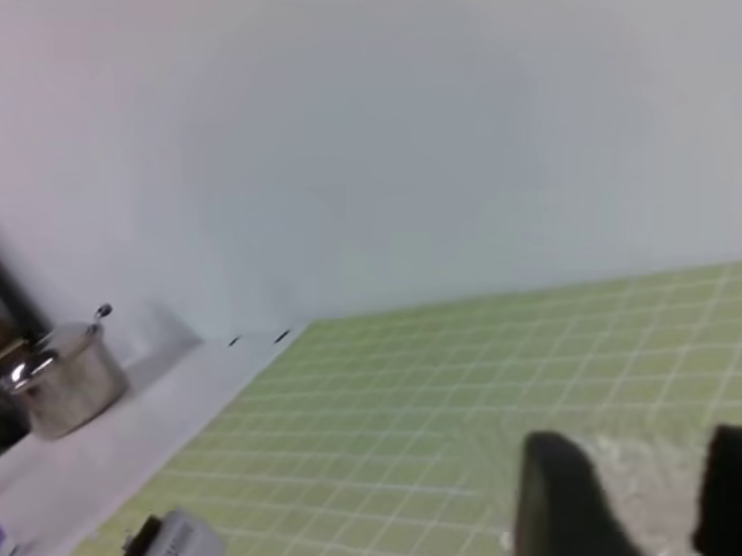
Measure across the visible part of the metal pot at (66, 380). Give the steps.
Actual span ≈ 17.0 cm
Edge pixels: (45, 337), (95, 414)
Span in pixels = sqrt((95 - 45)^2 + (414 - 337)^2) = 92 px
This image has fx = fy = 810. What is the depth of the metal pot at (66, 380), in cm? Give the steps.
Depth = focal length * actual span / span in pixels = 810 * 17.0 / 92 = 149.7 cm
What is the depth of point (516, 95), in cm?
87.0
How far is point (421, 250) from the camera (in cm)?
108.4
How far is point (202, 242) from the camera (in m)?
1.384
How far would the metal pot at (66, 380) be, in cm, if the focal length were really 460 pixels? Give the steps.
Depth = focal length * actual span / span in pixels = 460 * 17.0 / 92 = 85.0 cm
